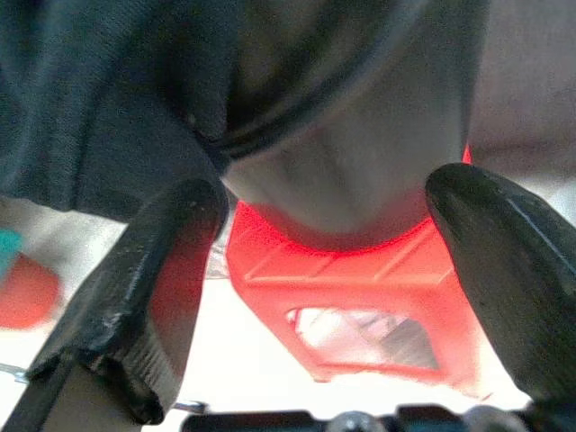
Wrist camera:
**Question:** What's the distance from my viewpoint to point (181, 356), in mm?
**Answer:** Looks like 68 mm.

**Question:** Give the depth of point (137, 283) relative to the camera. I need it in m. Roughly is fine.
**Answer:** Looks like 0.06 m.

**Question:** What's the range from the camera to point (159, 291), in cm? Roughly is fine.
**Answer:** Estimated at 6 cm.

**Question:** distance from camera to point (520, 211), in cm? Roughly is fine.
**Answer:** The camera is 7 cm from point (520, 211).

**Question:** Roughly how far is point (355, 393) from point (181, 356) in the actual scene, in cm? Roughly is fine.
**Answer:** 70 cm or so.

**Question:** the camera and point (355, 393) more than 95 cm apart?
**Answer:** no

